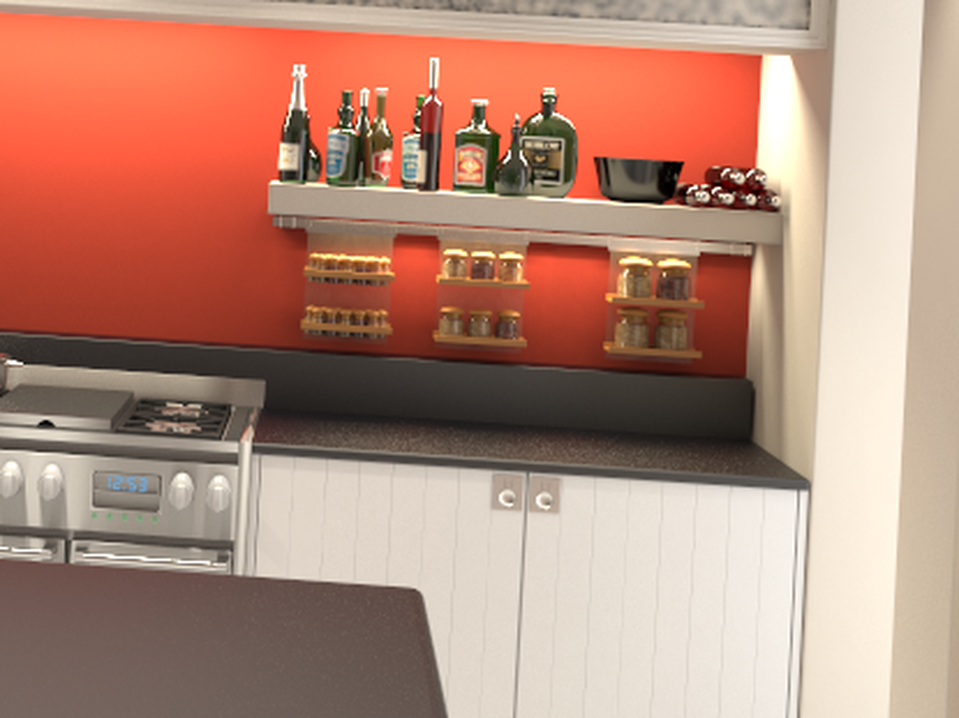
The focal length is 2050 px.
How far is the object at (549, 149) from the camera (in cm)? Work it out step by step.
Endpoints: (549, 86), (549, 197)
True size ≈ 30.9 cm
Size in the image = 197 − 86 = 111 px
Depth = focal length × true size ÷ size in the image = 2050 × 30.9 ÷ 111 = 570.7 cm
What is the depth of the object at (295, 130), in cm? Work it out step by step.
Endpoints: (300, 63), (294, 182)
True size ≈ 32.7 cm
Size in the image = √((300 − 294)² + (182 − 63)²) = 119 px
Depth = focal length × true size ÷ size in the image = 2050 × 32.7 ÷ 119 = 563.3 cm
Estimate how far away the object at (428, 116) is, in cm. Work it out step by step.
Endpoints: (432, 59), (427, 191)
True size ≈ 36.5 cm
Size in the image = √((432 − 427)² + (191 − 59)²) = 132 px
Depth = focal length × true size ÷ size in the image = 2050 × 36.5 ÷ 132 = 566.9 cm
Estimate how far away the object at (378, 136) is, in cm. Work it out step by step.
Endpoints: (377, 87), (385, 186)
True size ≈ 27.6 cm
Size in the image = √((385 − 377)² + (186 − 87)²) = 99 px
Depth = focal length × true size ÷ size in the image = 2050 × 27.6 ÷ 99 = 571.5 cm
